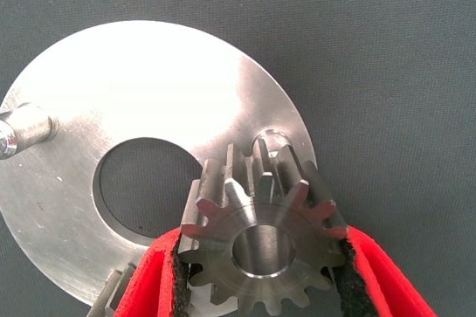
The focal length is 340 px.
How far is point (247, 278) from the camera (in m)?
0.084
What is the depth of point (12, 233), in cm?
15.3
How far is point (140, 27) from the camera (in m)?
0.120
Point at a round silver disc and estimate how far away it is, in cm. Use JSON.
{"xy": [119, 82], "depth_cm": 12.6}
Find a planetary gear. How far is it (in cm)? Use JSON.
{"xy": [263, 226], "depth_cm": 8.5}
